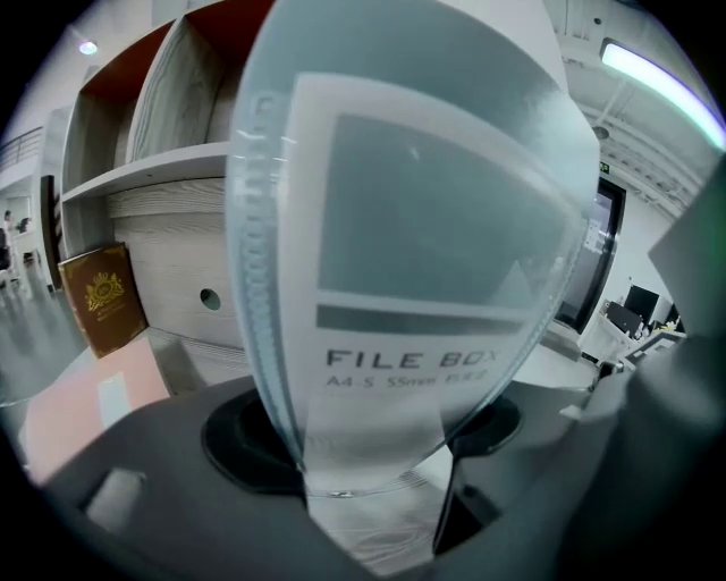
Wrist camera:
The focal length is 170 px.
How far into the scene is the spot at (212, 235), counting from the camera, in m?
0.219
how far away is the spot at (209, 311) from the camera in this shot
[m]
0.273
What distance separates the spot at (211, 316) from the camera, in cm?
27.8
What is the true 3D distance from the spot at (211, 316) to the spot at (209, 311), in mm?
11
